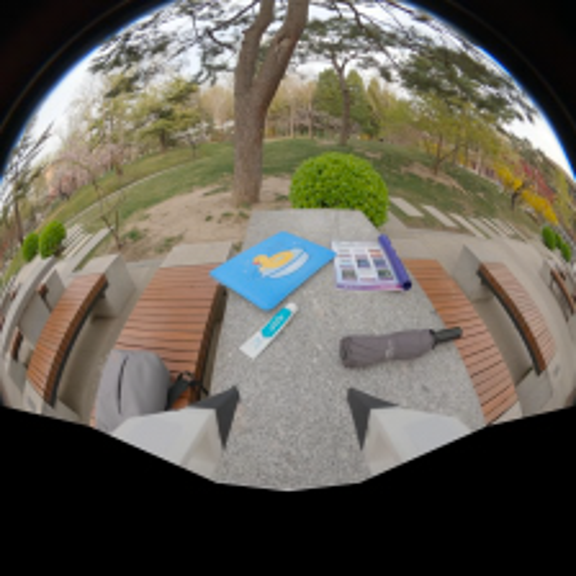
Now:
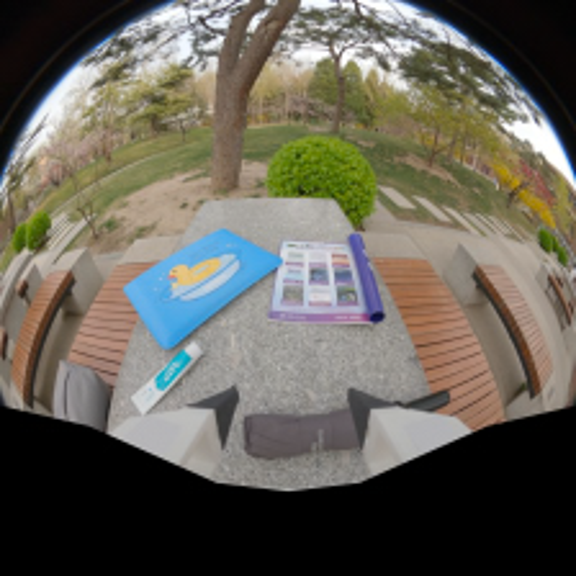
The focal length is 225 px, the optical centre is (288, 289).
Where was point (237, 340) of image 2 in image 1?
[318, 302]
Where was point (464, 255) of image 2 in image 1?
[468, 255]
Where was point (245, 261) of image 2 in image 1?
[311, 253]
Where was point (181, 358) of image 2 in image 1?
[283, 313]
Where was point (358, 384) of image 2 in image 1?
[402, 325]
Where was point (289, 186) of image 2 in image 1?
[312, 199]
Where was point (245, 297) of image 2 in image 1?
[315, 276]
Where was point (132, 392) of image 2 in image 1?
[239, 344]
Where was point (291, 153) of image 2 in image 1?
[313, 169]
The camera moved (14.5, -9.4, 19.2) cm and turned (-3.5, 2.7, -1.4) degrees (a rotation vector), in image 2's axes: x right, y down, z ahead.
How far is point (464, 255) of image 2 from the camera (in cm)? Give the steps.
Same point in image 1: (468, 255)
Lens distortion: too large to triangulate
Estimated depth ≈ 147.5 cm
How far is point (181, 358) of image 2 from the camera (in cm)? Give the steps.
Same point in image 1: (283, 313)
Lens distortion: too large to triangulate
Estimated depth ≈ 34.1 cm
